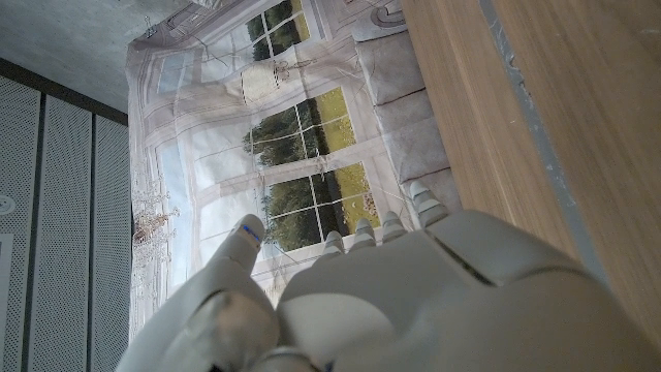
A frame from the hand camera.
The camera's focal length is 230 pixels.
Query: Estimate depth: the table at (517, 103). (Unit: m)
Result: I'd say 0.241 m.
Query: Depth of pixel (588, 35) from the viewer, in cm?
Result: Pixel (588, 35) sits about 15.8 cm away.
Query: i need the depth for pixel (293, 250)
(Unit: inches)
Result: It's roughly 18.8 in from the lens.
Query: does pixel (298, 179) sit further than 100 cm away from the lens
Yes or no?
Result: No.
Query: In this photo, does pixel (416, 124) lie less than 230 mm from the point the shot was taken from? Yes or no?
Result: No.
